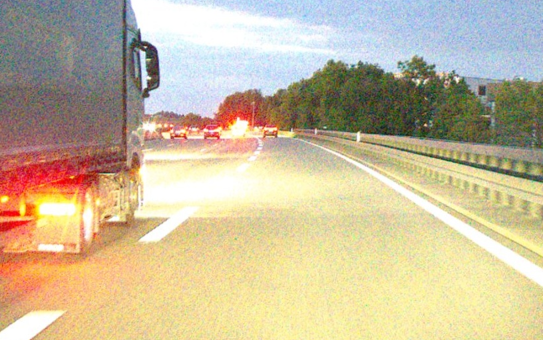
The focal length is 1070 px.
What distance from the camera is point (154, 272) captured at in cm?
1127

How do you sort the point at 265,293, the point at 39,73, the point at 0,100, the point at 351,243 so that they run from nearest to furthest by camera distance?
1. the point at 0,100
2. the point at 265,293
3. the point at 39,73
4. the point at 351,243

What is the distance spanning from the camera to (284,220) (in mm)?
17257

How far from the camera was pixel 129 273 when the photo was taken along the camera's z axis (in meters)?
11.2

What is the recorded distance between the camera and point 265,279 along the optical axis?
419 inches

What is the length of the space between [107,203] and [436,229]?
15.4ft

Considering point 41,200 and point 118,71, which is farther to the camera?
point 118,71

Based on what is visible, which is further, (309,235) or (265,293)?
(309,235)

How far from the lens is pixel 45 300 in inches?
373

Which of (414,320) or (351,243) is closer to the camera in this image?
(414,320)

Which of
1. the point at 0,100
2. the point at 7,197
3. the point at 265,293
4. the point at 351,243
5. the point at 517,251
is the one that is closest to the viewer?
the point at 0,100

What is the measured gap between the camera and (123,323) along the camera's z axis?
8.38m

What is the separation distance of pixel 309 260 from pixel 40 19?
392 centimetres

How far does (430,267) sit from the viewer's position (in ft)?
37.3

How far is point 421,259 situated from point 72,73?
4.36 m

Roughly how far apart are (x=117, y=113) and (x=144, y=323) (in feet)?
23.3

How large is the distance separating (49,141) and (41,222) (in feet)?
2.97

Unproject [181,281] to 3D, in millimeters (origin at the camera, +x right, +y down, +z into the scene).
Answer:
(-871, 1021, 10570)

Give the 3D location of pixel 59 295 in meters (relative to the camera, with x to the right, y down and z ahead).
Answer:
(-1.88, 1.05, 9.76)

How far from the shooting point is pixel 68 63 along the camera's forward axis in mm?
11601

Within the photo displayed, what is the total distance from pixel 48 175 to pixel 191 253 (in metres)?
2.59

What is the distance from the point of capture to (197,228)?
16026mm

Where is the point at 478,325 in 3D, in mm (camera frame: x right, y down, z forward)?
(1564, 1111, 8064)
